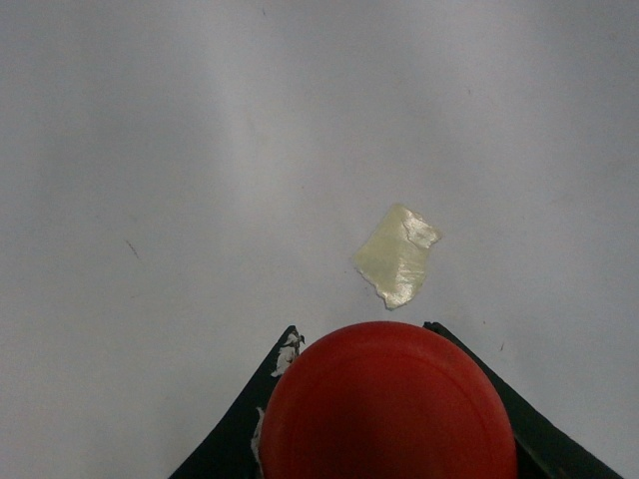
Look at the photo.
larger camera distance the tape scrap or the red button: the tape scrap
